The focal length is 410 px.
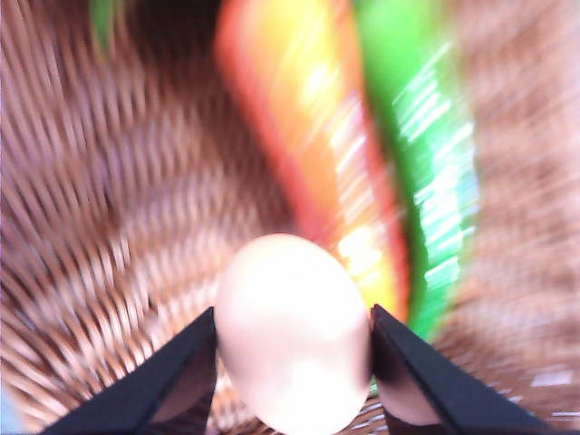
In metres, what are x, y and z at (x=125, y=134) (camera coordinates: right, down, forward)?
(-0.069, -0.032, 0.163)

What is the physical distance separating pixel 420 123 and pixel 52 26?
0.460 ft

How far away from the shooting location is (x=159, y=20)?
6.15 inches

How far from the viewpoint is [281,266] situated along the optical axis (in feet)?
0.361

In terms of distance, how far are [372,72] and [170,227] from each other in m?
0.101

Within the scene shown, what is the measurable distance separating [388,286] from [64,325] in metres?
0.134

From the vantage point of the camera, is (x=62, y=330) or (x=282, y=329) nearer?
(x=282, y=329)

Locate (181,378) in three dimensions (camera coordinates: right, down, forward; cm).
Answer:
(-2.5, 3.4, 8.6)

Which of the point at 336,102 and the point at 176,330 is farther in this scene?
the point at 176,330

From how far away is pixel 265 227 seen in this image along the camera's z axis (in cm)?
18.2

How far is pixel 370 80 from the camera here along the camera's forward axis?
0.483ft

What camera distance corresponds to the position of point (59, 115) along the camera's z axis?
0.508 feet

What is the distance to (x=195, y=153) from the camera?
0.556ft

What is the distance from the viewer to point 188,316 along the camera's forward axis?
18.2 centimetres

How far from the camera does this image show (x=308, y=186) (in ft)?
0.498

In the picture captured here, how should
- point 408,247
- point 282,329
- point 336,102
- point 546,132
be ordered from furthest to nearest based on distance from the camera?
point 546,132
point 408,247
point 336,102
point 282,329

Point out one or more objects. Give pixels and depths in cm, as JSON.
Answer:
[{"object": "egg", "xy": [292, 331], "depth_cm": 10.1}]

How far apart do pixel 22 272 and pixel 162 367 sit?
0.107 m
